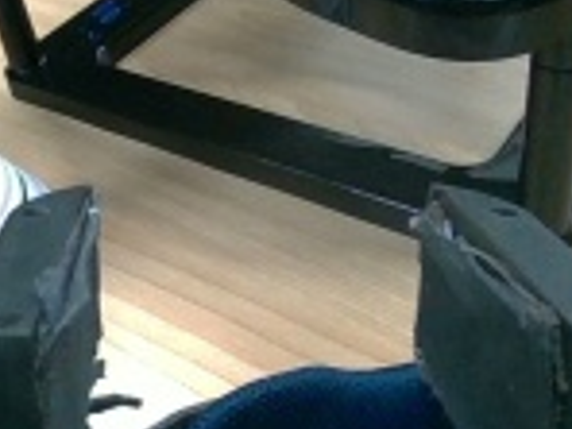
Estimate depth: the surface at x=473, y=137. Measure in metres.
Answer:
0.337 metres
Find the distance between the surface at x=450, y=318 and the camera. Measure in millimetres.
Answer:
99 millimetres
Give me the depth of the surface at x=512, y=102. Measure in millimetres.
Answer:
350 millimetres
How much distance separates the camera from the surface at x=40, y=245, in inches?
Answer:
3.5 inches
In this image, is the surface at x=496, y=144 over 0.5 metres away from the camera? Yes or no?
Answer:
no
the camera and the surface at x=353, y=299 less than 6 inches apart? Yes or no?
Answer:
no
